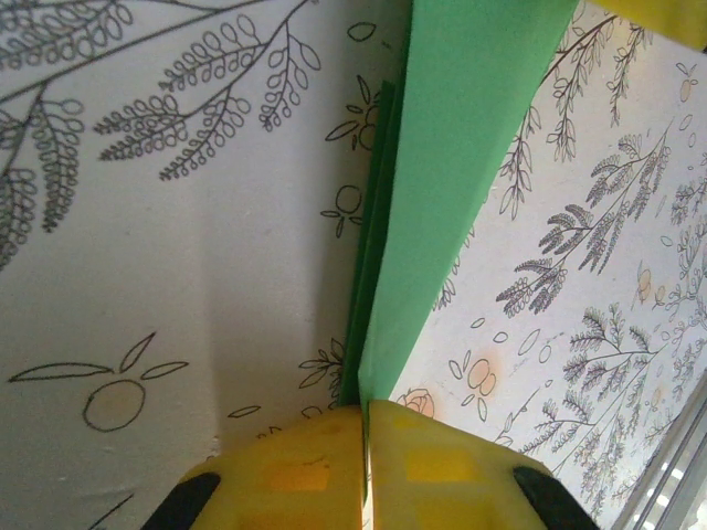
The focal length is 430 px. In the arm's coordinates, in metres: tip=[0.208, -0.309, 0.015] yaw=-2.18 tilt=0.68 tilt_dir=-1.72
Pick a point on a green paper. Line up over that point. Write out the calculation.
Green paper: pixel (479, 54)
Going straight down, the gripper lands at: (361, 420)
Gap right in the image ~ 0.026 m
Gap up in the image ~ 0.078 m
Image right, in the arm's axes = (cos(yaw), sin(yaw)) = (cos(-2.18), sin(-2.18)) = (-0.572, -0.820)
Image up, in the arm's axes = (-sin(yaw), cos(yaw)) = (0.820, -0.572)
Move = gap right * image right + gap up * image up = 0.026 * (-0.572, -0.820) + 0.078 * (0.820, -0.572) = (0.049, -0.066) m
Target = tip + move = (0.208, -0.309) + (0.049, -0.066) = (0.257, -0.375) m
Distance to move = sqrt(0.049**2 + (-0.066)**2) = 0.082 m
Lined up before moving (within 0.02 m)? 0.082 >= 0.02, so no
